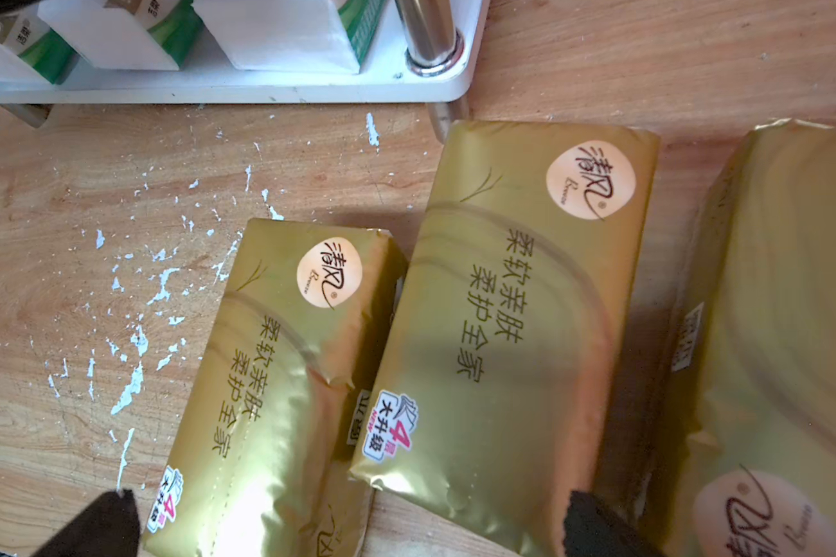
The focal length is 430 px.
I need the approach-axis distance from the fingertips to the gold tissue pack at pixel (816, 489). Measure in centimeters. roughly 1.9 cm
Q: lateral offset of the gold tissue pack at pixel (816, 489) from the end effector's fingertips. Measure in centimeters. right 12.6 cm
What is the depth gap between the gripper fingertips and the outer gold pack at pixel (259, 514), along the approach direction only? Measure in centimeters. roughly 5.1 cm
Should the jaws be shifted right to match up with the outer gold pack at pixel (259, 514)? no
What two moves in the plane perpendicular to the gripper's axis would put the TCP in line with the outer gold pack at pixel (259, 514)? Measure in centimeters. left 3.9 cm, then down 6.9 cm
